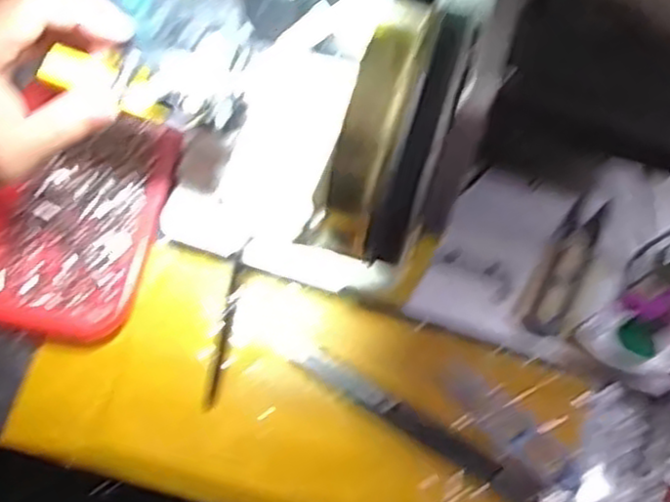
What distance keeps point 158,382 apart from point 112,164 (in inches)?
5.77

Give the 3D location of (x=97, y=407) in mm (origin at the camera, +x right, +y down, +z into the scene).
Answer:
(-137, 90, 428)

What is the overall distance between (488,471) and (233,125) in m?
0.243

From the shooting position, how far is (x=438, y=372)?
17.25 inches

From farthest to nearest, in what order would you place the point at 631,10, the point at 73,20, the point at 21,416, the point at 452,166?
the point at 21,416
the point at 631,10
the point at 73,20
the point at 452,166

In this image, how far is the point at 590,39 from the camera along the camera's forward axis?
1.313ft

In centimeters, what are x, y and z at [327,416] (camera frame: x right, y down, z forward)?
(-0.4, 9.6, 43.2)

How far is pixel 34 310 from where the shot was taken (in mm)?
446

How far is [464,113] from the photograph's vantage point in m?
0.275

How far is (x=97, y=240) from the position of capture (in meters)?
0.462

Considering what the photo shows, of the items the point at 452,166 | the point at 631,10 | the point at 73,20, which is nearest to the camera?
the point at 452,166

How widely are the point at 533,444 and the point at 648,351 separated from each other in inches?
3.29

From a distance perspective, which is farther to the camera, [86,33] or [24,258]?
[24,258]

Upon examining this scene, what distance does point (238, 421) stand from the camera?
0.430 meters

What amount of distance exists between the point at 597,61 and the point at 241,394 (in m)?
0.276

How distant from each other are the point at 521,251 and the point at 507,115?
3.19 inches

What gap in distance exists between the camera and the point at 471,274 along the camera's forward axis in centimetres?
44.1

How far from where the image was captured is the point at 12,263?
1.494ft

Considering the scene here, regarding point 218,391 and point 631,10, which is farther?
point 218,391

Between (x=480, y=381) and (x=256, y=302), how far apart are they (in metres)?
0.141

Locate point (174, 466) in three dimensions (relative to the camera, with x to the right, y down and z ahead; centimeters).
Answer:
(-9.1, 12.1, 42.0)

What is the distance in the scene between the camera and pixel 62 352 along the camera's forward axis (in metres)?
0.439
